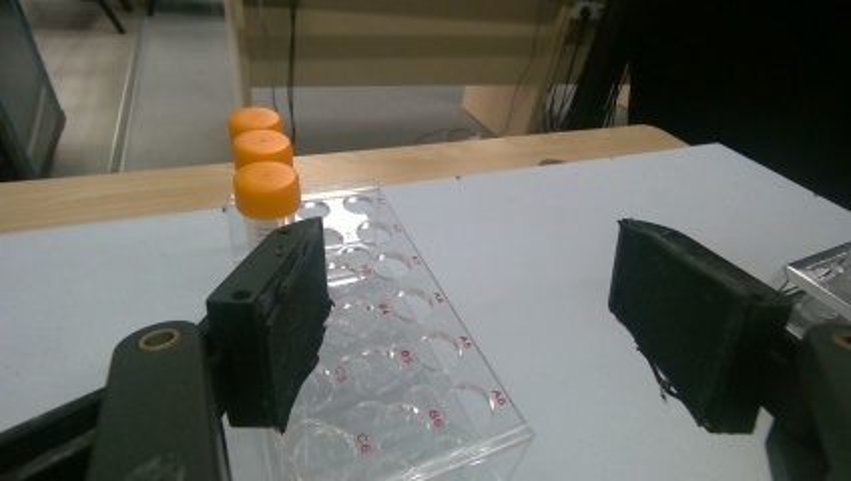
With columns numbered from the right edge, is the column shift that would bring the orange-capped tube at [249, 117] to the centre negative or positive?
negative
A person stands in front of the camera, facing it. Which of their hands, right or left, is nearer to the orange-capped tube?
right
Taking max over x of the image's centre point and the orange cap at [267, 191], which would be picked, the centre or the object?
the centre
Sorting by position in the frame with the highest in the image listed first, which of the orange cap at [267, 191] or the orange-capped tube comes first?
the orange-capped tube
